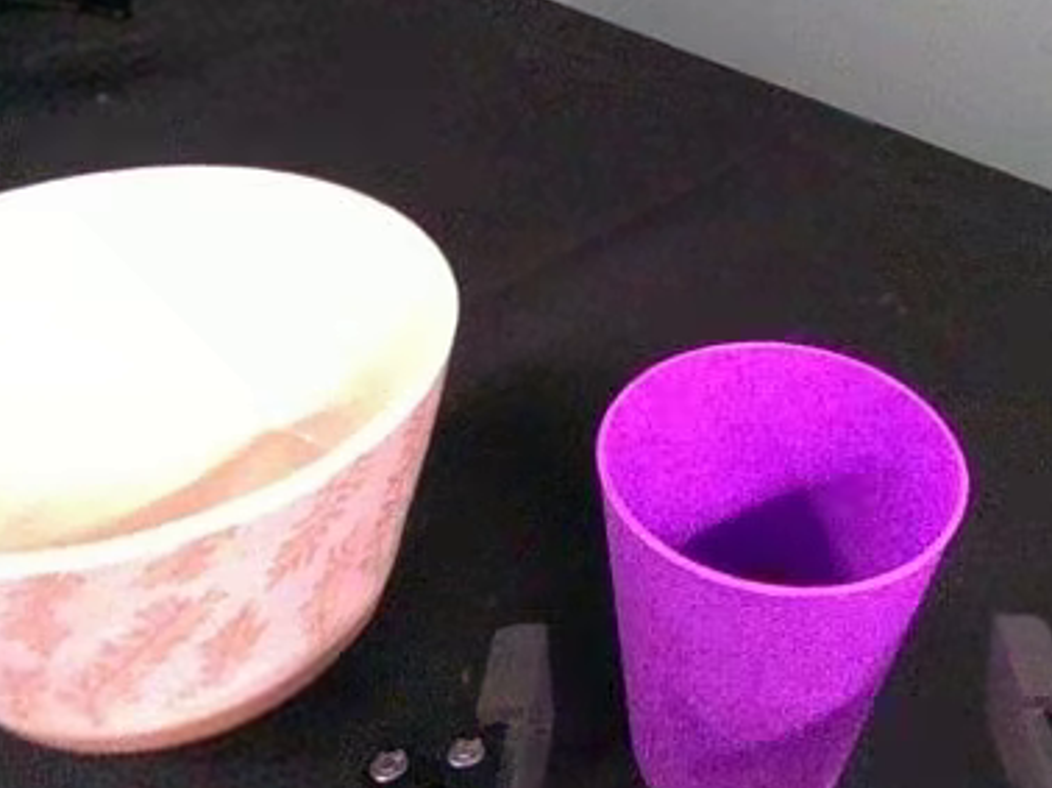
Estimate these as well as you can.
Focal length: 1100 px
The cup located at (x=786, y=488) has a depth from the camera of 22.9 centimeters.
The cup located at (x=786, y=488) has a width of 5.5 centimeters.
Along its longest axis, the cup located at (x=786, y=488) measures 9.6 centimeters.
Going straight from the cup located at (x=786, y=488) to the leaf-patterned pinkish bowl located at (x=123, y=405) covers 17.2 centimeters.
